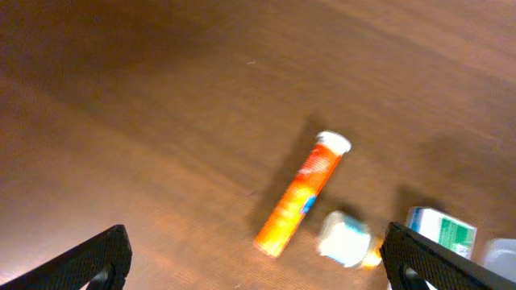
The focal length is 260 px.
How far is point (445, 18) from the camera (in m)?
0.356
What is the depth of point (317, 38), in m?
0.345
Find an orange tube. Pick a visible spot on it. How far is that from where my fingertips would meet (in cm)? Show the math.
Where the fingertips would meet: at (256, 238), depth ≈ 9.5 cm
Orange tube: at (334, 145), depth ≈ 27.4 cm
Forward = object depth - fingertip depth = 27.4 - 9.5 = 17.9 cm
Right of the fingertips ≈ 8.0 cm
Down from the fingertips ≈ -3.4 cm
Distance = √(forward² + right² + down²) = √(17.9² + 8.0² + (-3.4)²) = 19.9 cm
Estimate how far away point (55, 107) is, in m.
0.313
